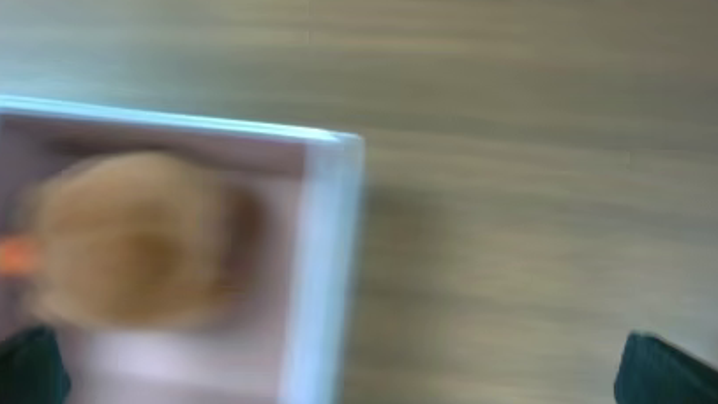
1. How far forward until the jaws are level with the brown plush? Measure in inches. No need to be exact.
Approx. 6in.
2. What lateral offset do the fingertips have to make up to be aligned with the brown plush? Measure in inches. No need to be exact.
4in left.
